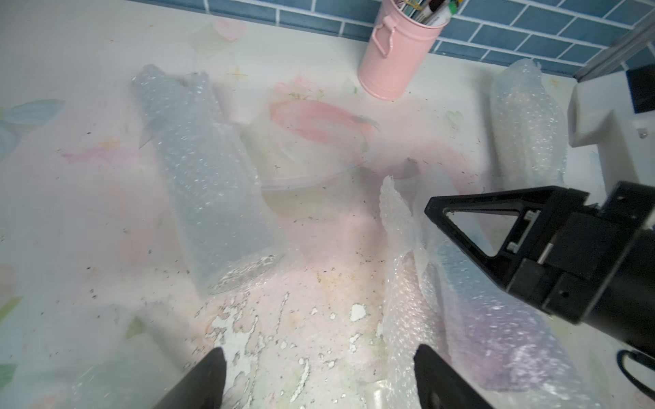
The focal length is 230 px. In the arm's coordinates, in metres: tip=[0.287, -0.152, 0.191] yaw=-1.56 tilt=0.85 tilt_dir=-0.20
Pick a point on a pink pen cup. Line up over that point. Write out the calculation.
Pink pen cup: at (393, 60)
Where the gripper would land: (284, 323)
Error right in the image ≈ 0.140 m
Error up in the image ≈ 0.339 m
Image right, in the arm's axes = (cos(yaw), sin(yaw)) = (cos(-1.56), sin(-1.56)) = (0.011, -1.000)
Image up, in the arm's axes = (-sin(yaw), cos(yaw)) = (1.000, 0.011)
Move = error right × image right + error up × image up = 0.140 × (0.011, -1.000) + 0.339 × (1.000, 0.011) = (0.341, -0.136) m
New position = tip + move = (0.287, -0.152) + (0.341, -0.136) = (0.628, -0.288) m
Distance to move = √(0.341² + (-0.136)²) = 0.367 m
Lined up before moving (within 0.02 m)? 0.367 ≥ 0.02, so no
